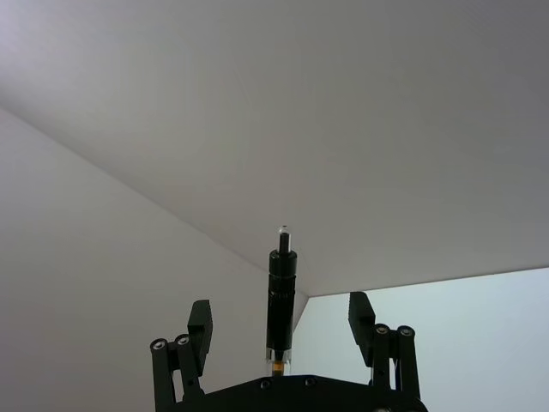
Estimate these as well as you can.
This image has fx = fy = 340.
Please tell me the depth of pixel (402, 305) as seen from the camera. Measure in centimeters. approximately 54.1 centimeters
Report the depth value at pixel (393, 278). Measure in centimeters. approximately 58.2 centimeters
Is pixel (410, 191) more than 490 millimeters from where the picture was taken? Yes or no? no
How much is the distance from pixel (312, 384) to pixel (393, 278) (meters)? approximately 0.522 meters
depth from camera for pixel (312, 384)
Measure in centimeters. approximately 10.3 centimeters
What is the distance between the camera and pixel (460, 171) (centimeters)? approximately 30.7 centimeters
